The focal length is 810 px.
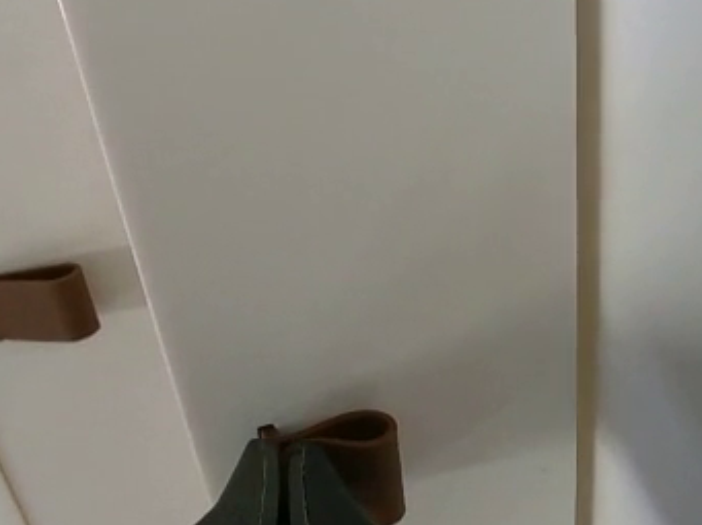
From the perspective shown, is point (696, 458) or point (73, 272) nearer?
point (696, 458)

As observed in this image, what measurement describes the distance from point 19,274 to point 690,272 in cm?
12.1

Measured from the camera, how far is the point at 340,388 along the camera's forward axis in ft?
0.485

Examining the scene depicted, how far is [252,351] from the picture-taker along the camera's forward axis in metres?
0.142

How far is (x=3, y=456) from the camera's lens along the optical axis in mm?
181

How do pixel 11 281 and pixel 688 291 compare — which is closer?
pixel 688 291

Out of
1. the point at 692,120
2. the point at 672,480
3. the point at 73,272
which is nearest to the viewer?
the point at 692,120

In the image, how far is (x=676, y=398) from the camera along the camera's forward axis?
130mm

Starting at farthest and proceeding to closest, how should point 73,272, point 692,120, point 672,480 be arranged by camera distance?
point 73,272, point 672,480, point 692,120

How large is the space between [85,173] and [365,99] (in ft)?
0.192

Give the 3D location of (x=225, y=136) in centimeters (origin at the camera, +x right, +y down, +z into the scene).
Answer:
(-1.9, -1.9, 12.6)

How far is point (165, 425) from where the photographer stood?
18.0 centimetres

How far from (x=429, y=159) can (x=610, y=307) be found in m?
0.042

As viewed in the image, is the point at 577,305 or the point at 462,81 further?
the point at 577,305

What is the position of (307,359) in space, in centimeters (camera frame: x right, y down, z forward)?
(-0.8, 1.7, 14.4)

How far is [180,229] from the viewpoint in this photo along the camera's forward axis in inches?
5.16

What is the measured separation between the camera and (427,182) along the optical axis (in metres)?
0.133

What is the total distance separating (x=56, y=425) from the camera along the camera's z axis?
178mm

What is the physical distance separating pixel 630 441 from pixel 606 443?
1.1cm

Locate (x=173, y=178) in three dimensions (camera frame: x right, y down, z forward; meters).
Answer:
(-0.028, -0.013, 0.127)

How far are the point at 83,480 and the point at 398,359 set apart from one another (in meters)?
0.089

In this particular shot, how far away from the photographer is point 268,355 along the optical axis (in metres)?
0.143
